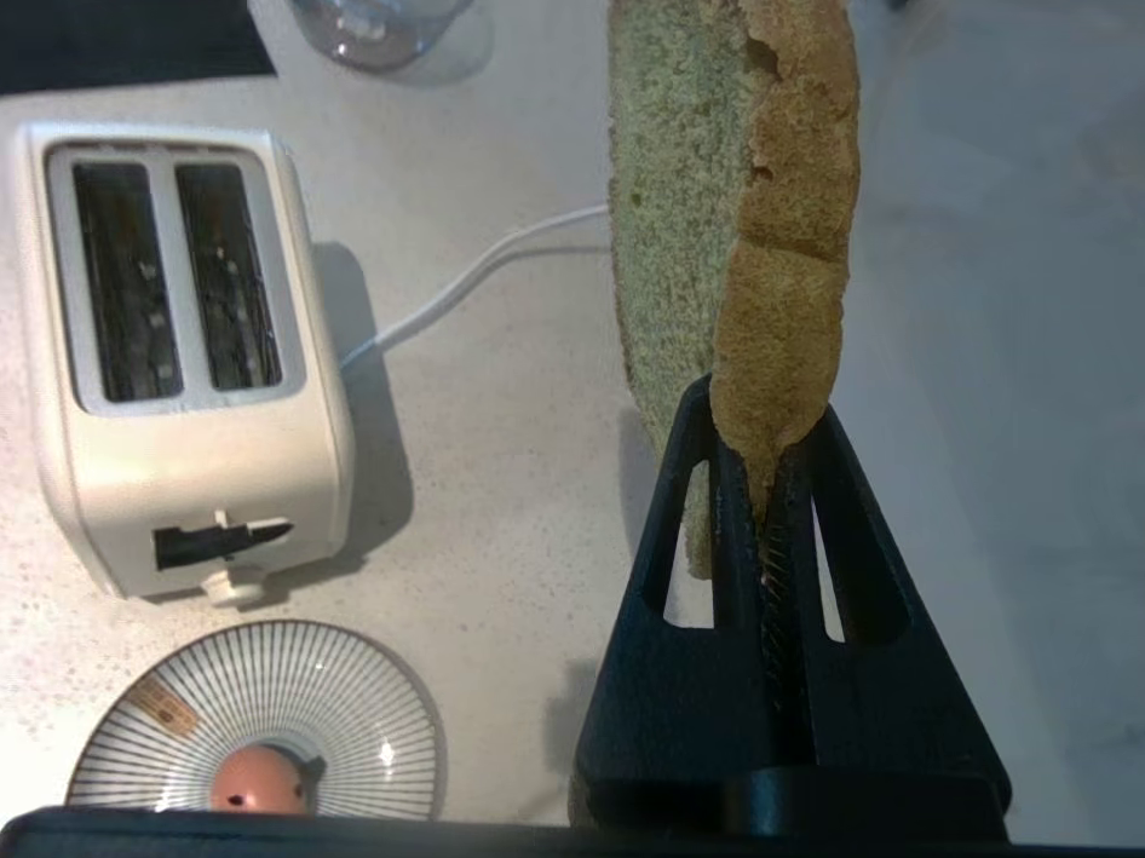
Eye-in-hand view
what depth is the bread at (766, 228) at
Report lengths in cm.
The bread at (766, 228) appears at a camera distance of 8.2 centimetres.
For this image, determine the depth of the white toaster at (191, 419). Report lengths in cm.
The white toaster at (191, 419) is at a depth of 35.9 centimetres.
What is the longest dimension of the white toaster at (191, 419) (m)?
In real life, the white toaster at (191, 419) is about 0.251 metres long.
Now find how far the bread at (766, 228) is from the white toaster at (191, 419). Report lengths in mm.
A straight line from the white toaster at (191, 419) to the bread at (766, 228) would be 363 millimetres long.
